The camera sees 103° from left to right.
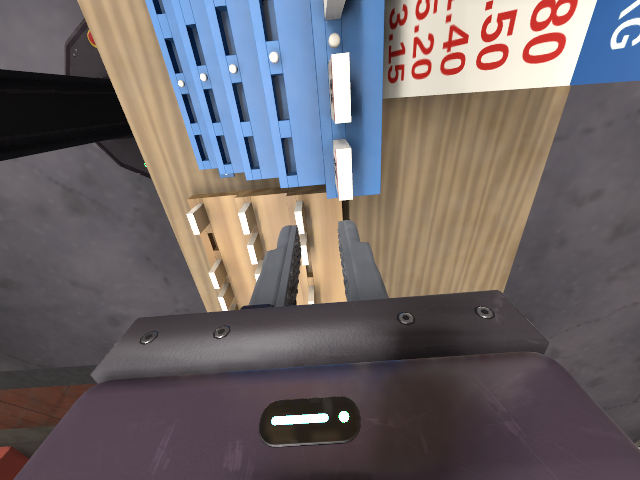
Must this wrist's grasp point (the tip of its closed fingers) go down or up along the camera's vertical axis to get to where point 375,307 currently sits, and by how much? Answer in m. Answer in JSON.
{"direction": "down", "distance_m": 0.021}

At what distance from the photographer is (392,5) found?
0.306m

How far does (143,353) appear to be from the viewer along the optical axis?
0.067m

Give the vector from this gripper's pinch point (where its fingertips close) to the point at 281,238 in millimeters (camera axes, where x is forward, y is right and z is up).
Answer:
(-20, -21, -1)

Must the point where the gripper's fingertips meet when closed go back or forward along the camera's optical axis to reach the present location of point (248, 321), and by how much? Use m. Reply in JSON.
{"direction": "back", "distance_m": 0.090}

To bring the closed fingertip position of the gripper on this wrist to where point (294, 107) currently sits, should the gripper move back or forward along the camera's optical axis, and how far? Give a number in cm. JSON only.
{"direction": "forward", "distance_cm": 7.2}

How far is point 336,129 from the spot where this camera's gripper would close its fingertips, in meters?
0.095

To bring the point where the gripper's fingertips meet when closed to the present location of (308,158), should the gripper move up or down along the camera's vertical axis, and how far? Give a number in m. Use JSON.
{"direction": "up", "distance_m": 0.080}

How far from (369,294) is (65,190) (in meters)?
1.742

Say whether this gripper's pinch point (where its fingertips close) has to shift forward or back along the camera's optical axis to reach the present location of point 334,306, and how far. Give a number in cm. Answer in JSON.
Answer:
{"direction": "back", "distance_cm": 8.8}

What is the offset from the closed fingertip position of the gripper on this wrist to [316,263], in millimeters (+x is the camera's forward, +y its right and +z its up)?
(292, -6, -44)

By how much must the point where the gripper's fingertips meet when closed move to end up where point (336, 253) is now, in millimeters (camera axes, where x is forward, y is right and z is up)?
(282, 29, -26)

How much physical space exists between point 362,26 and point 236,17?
141mm

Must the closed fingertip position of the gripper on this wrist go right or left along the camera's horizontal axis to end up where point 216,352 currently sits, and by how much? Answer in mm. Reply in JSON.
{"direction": "left", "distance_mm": 26}

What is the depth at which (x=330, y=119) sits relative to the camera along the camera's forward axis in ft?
0.655

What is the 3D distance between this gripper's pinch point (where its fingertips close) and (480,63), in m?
0.243

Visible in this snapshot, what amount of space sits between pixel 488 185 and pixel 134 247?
164.7cm

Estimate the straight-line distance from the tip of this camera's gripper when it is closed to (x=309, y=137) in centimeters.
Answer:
12.9

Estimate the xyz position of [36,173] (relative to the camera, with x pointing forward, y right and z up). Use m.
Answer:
(1.219, -1.347, 0.316)

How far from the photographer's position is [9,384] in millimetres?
2014
